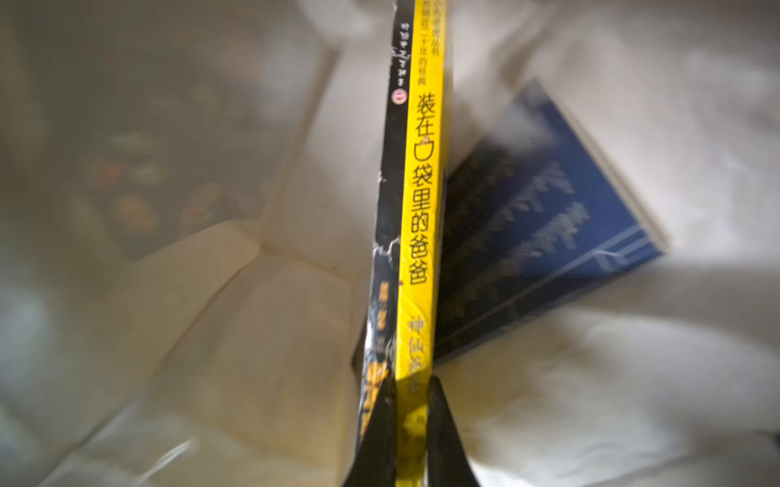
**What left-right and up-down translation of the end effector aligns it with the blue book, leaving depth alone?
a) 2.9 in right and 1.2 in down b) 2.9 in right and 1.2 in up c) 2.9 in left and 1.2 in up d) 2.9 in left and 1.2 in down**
b

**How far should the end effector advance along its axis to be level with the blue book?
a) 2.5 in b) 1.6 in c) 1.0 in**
a

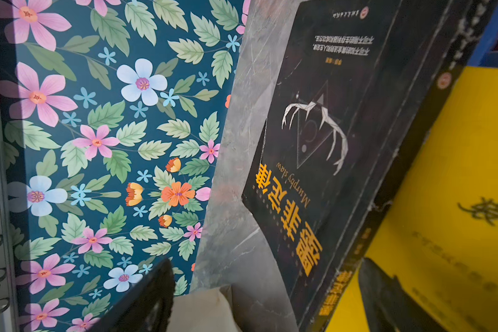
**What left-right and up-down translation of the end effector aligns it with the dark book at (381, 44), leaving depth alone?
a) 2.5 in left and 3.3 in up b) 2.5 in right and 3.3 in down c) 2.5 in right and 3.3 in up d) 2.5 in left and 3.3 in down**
c

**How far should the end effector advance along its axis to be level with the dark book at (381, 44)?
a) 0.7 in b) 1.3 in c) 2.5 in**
c

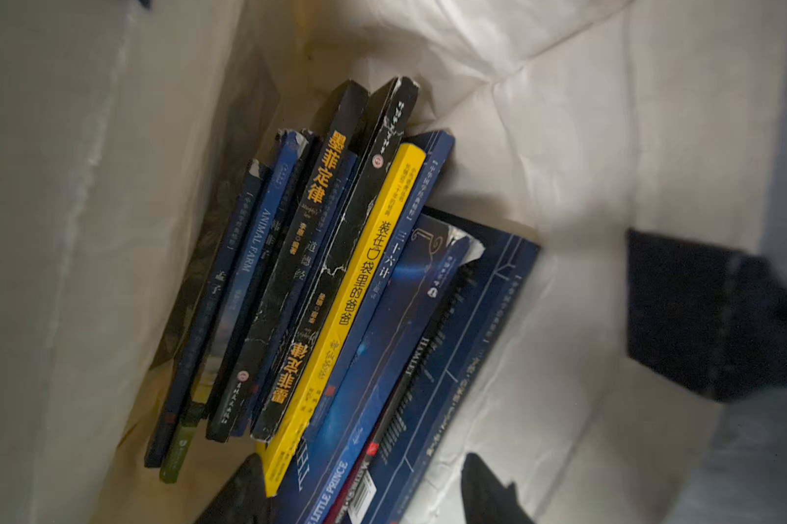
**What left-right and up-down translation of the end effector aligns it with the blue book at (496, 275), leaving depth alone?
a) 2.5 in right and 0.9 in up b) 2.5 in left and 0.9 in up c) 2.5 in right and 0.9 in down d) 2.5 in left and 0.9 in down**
a

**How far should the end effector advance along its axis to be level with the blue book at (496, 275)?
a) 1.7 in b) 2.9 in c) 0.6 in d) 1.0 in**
b

